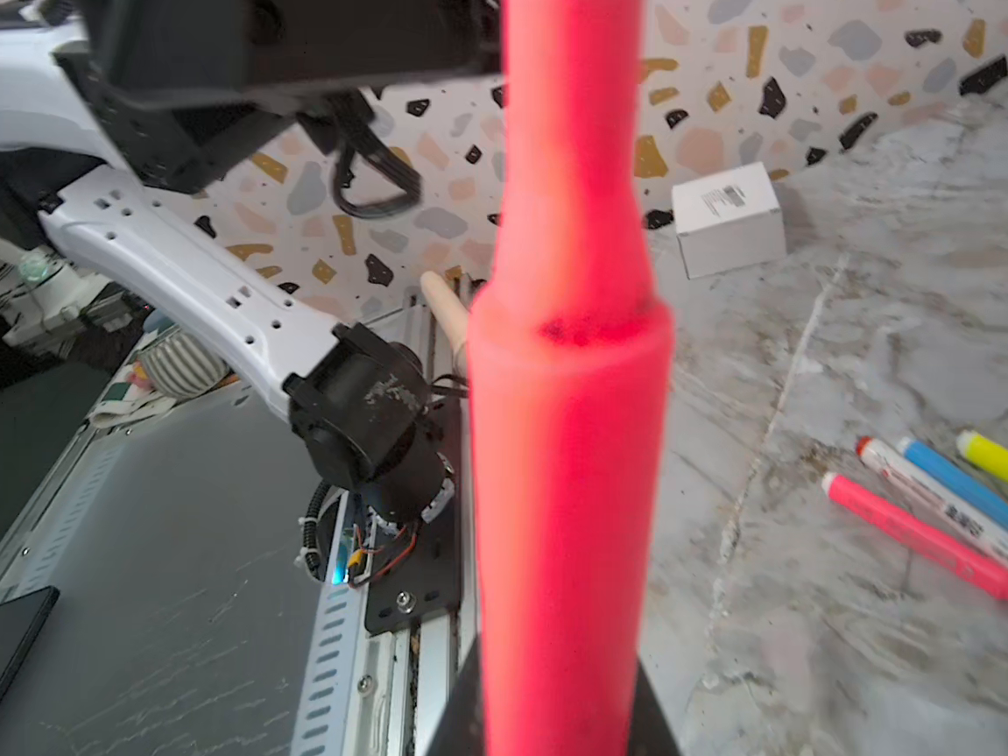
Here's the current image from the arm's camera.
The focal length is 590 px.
what is distance of the white pen at pixel (976, 528) to the camera
Answer in a sentence.
Answer:
The estimated depth of the white pen at pixel (976, 528) from the camera is 310 millimetres.
To grasp the white barcoded box at pixel (730, 229), what opening width is needed? Answer in a sentence.
Answer:
To fit around the white barcoded box at pixel (730, 229), the fingers should spread 90 millimetres.
Which is the more distant of the white barcoded box at pixel (730, 229) and the pink pen at pixel (870, 506)? Answer in a sentence.
Answer:
Between the white barcoded box at pixel (730, 229) and the pink pen at pixel (870, 506), the greater distance from the camera belongs to the white barcoded box.
